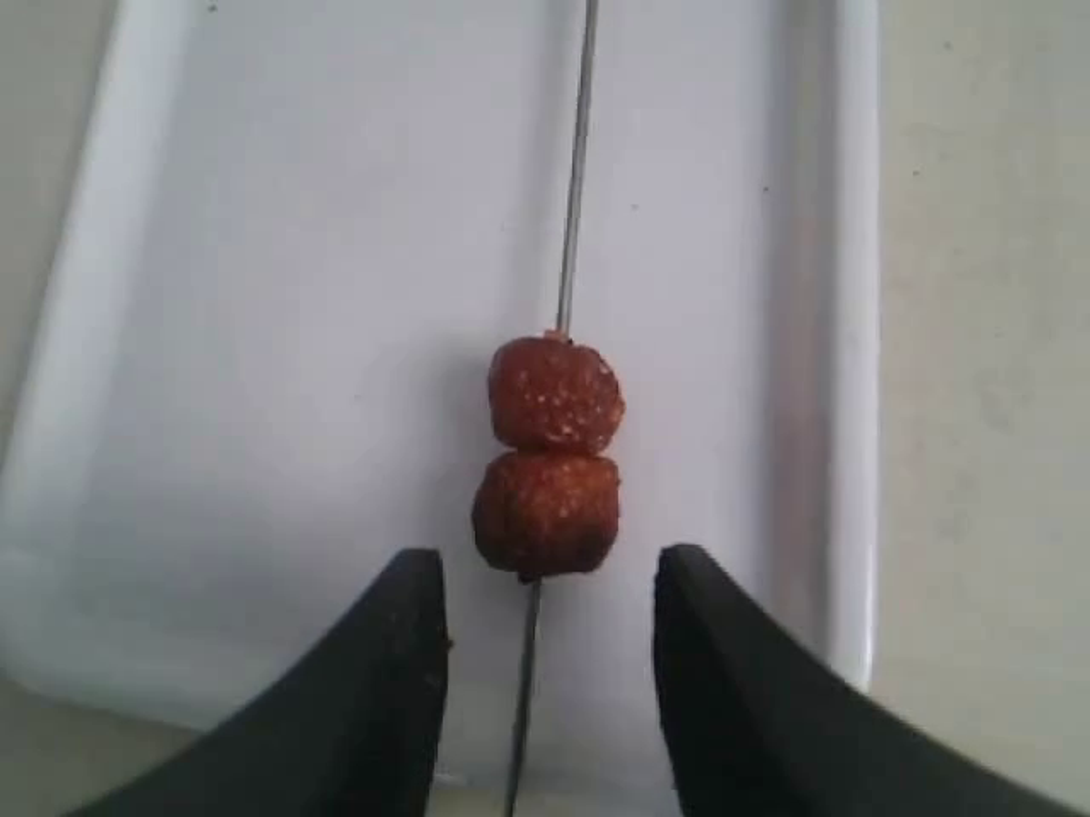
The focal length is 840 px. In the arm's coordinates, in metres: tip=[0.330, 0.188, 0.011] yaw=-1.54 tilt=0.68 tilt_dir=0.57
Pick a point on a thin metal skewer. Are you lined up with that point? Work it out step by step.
Thin metal skewer: at (520, 731)
Spot straight below the gripper: (614, 603)
Offset right in the picture ~ -0.016 m
Offset up in the picture ~ -0.022 m
Picture right, in the arm's axes = (cos(yaw), sin(yaw)) = (cos(-1.54), sin(-1.54)) = (0.031, -1.000)
Picture up, in the arm's axes = (-sin(yaw), cos(yaw)) = (1.000, 0.031)
Move = offset right * picture right + offset up * picture up = -0.016 * (0.031, -1.000) + (-0.022) * (1.000, 0.031) = (-0.022, 0.015) m
Goal = tip + move = (0.330, 0.188) + (-0.022, 0.015) = (0.308, 0.203) m
Distance to move = sqrt((-0.022)**2 + 0.015**2) = 0.027 m
Lined up (within 0.02 m)? 0.027 >= 0.02, so no
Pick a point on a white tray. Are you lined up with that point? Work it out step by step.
White tray: at (312, 234)
Spot straight below the gripper: (614, 603)
Offset right in the picture ~ -0.073 m
Offset up in the picture ~ 0.080 m
Picture right, in the arm's axes = (cos(yaw), sin(yaw)) = (cos(-1.54), sin(-1.54)) = (0.031, -1.000)
Picture up, in the arm's axes = (-sin(yaw), cos(yaw)) = (1.000, 0.031)
Move = offset right * picture right + offset up * picture up = -0.073 * (0.031, -1.000) + 0.080 * (1.000, 0.031) = (0.078, 0.075) m
Goal = tip + move = (0.330, 0.188) + (0.078, 0.075) = (0.408, 0.263) m
Distance to move = sqrt(0.078**2 + 0.075**2) = 0.108 m
Lined up (within 0.02 m)? 0.108 >= 0.02, so no
